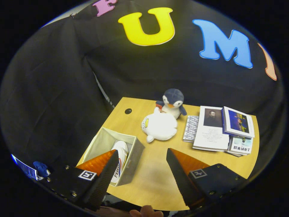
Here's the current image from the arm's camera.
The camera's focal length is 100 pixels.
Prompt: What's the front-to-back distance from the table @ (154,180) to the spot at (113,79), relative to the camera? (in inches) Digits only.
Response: 18.4

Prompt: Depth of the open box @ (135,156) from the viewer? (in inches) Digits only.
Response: 14.5

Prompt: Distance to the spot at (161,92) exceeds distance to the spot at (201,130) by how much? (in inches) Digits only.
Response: 12.3

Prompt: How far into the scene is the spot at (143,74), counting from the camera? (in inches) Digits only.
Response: 25.4

